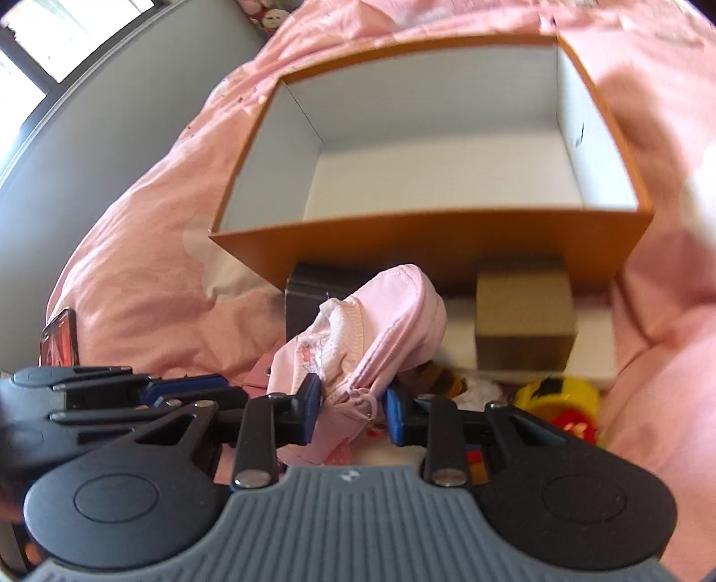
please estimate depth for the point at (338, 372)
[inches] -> That's 5.0 inches.
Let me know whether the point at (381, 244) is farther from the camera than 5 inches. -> Yes.
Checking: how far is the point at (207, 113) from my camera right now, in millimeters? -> 552 millimeters from the camera.
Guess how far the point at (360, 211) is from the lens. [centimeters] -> Approximately 33.5 centimeters.
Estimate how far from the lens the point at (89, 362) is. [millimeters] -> Maybe 234 millimeters.
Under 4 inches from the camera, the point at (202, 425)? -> Yes.
